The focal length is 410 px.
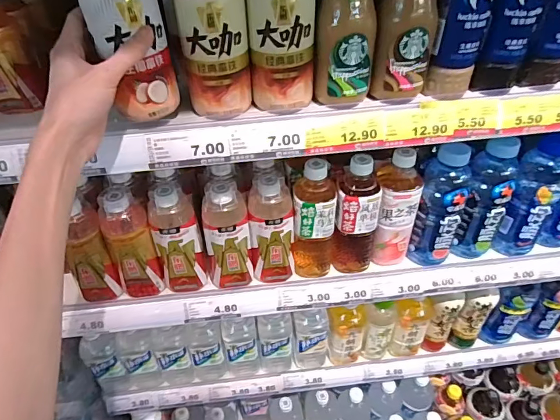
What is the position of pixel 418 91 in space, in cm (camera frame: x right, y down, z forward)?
(15.3, -13.1, 45.7)

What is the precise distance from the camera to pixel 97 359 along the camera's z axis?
738 millimetres

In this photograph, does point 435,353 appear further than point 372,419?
No

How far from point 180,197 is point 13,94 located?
226 mm

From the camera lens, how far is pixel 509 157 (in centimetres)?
57.0

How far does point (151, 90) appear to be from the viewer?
1.332 feet

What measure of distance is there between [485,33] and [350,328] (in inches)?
21.66

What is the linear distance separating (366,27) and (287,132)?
13.0 centimetres

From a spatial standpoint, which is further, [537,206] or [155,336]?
[155,336]

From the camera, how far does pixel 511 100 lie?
1.538 ft

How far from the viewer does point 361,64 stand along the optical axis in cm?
42.8

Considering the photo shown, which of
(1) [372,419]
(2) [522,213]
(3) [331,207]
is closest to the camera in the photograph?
(3) [331,207]

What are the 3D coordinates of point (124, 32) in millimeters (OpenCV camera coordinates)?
(-140, -160, 364)

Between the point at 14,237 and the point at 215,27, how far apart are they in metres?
0.25

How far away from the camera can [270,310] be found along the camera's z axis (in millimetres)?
655

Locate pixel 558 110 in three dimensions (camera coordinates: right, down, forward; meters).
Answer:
(0.316, -0.113, 0.476)

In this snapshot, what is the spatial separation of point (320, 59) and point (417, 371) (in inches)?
27.89

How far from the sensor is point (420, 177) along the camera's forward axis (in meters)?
0.60

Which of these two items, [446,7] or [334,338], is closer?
[446,7]

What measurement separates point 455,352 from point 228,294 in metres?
0.54

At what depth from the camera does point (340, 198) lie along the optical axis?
577mm

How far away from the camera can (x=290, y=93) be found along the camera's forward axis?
1.425 ft

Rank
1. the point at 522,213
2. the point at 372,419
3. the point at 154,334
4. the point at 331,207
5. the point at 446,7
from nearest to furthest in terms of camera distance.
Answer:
the point at 446,7, the point at 331,207, the point at 522,213, the point at 154,334, the point at 372,419
